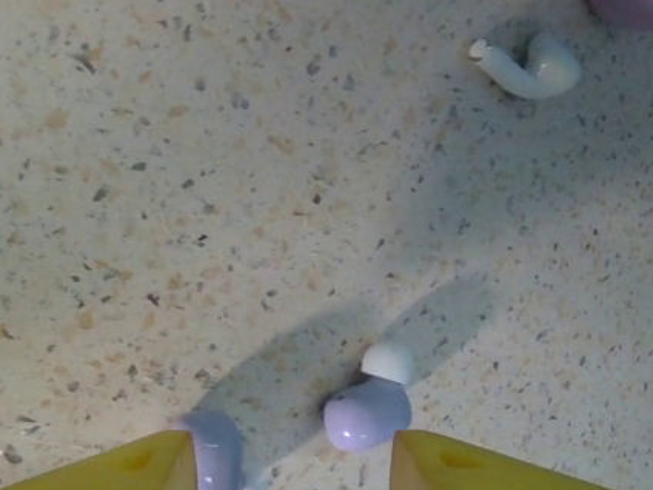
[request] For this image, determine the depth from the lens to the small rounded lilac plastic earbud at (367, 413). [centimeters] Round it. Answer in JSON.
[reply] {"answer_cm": 13}
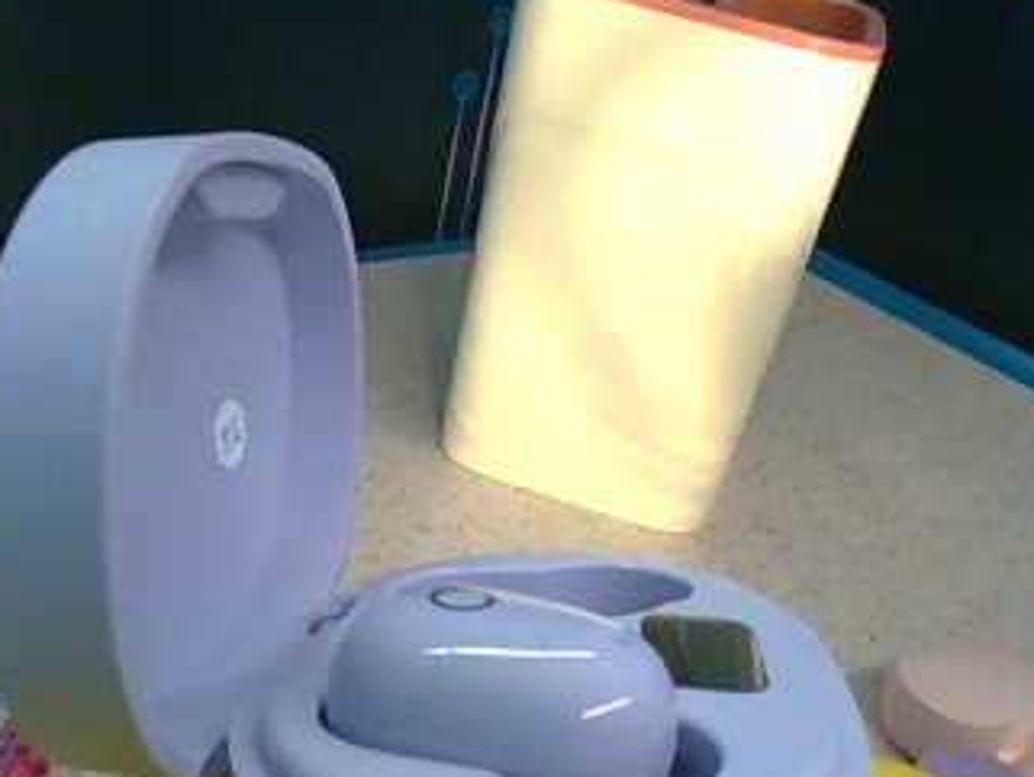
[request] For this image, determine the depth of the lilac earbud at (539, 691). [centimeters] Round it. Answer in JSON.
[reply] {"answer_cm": 7}
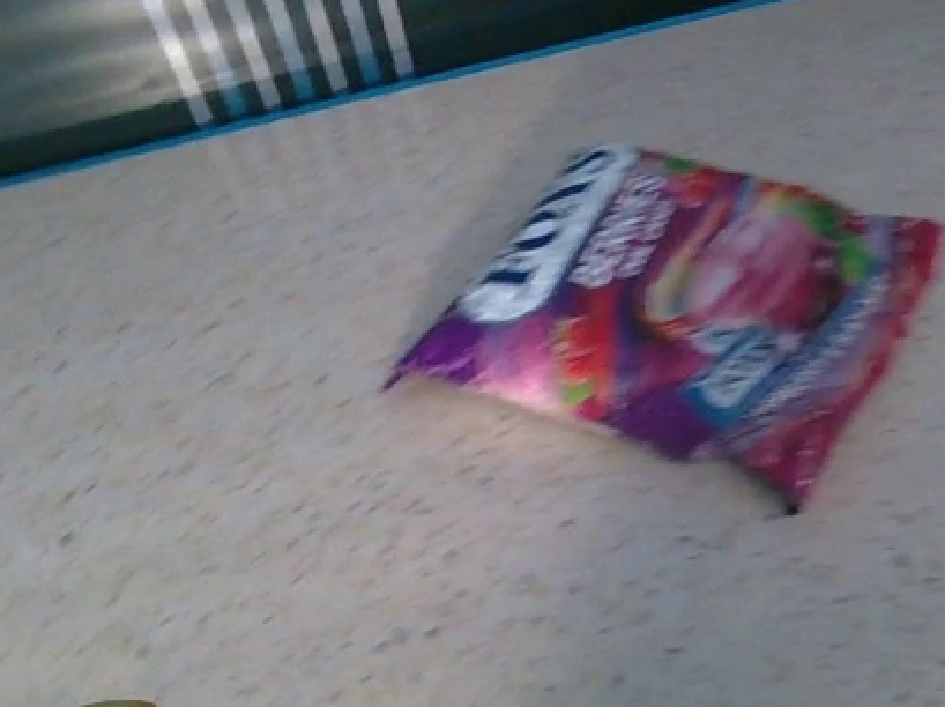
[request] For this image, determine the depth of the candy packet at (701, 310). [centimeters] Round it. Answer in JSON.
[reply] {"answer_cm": 28}
